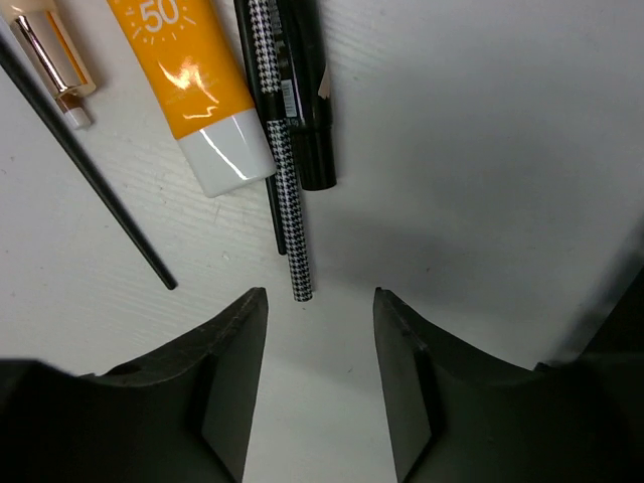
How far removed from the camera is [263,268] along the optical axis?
0.189 meters

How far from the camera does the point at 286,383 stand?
212mm

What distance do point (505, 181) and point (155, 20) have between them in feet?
0.491

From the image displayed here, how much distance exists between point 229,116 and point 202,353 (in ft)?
0.321

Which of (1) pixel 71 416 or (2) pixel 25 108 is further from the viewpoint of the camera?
(2) pixel 25 108

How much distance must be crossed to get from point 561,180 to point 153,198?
17.9 centimetres

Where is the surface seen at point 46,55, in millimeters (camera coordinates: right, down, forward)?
(-105, -71, 151)

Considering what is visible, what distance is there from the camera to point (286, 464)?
23.3 centimetres

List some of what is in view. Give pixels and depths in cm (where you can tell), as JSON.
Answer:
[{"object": "gold band", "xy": [45, 45]}, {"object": "orange-and-white tube", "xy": [196, 81], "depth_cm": 14.5}, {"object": "houndstooth pencil", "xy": [287, 201], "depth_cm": 16.8}, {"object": "thin black stick", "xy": [91, 181], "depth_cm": 17.6}, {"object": "black tube", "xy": [307, 111], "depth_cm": 14.7}]

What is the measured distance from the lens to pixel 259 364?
13.0 cm

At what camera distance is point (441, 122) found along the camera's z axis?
161mm

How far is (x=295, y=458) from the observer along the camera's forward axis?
9.09 inches

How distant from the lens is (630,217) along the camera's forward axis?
6.61 inches

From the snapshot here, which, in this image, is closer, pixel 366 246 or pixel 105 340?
pixel 366 246

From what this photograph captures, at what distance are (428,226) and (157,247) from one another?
12.7 cm

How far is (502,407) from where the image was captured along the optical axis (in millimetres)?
46

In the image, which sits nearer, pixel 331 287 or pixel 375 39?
pixel 375 39

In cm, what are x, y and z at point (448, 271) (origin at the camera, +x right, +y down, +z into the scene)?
(6.0, 1.4, 18.3)
